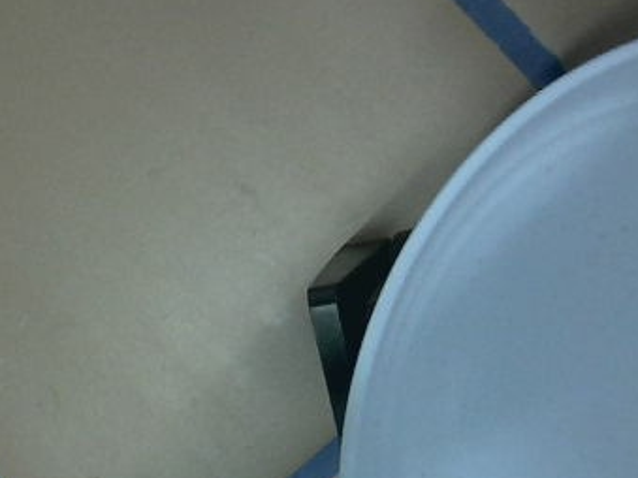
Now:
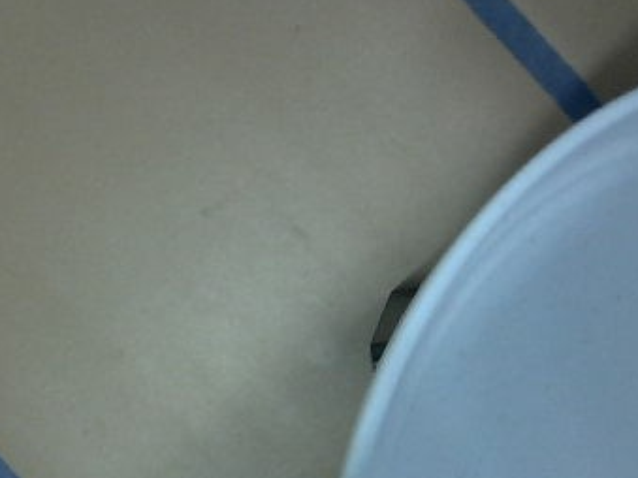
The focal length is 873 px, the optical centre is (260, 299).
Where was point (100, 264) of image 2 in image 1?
[49, 230]
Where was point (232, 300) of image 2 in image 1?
[182, 262]
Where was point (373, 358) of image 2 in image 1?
[325, 316]
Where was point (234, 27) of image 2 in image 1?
out of view
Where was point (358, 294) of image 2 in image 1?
[308, 251]
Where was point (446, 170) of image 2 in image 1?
[392, 121]
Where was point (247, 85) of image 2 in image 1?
[190, 42]
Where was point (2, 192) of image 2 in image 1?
out of view
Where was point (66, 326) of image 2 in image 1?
[17, 295]
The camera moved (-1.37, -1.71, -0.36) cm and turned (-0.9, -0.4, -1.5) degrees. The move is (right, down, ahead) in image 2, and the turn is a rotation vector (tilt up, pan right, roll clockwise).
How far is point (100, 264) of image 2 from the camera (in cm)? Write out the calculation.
Match in image 1: (49, 230)
Lens distortion: small
Corrected for the turn = (49, 230) rotated by (0.9, 0.4, 1.5) degrees = (57, 211)
Shift in y = 211 - 264 = -53 px
Pixels from centre = 211 - 299 = -88 px
Depth = (focal length · move down - pixels from centre · move ahead) / shift = (873 · (-1.71) - (-88) · (-0.36)) / (-53) = (-1492.83 - 31.68) / (-53) = -1524.51 / (-53) = 28.8 cm
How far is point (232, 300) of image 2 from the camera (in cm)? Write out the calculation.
Match in image 1: (182, 262)
Lens distortion: small
Corrected for the turn = (182, 262) rotated by (0.9, 0.4, 1.5) degrees = (189, 246)
Shift in y = 246 - 300 = -54 px
Pixels from centre = 246 - 299 = -53 px
Depth = (focal length · move down - pixels from centre · move ahead) / shift = (873 · (-1.71) - (-53) · (-0.36)) / (-54) = (-1492.83 - 19.08) / (-54) = -1511.91 / (-54) = 28.0 cm
